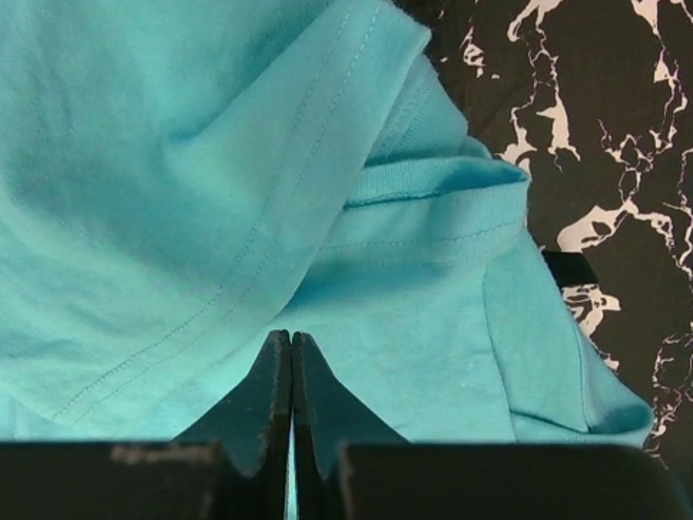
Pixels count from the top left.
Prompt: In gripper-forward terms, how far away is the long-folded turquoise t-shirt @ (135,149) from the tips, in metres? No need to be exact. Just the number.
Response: 0.04

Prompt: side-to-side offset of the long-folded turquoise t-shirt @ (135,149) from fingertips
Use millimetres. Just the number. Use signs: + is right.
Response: -42

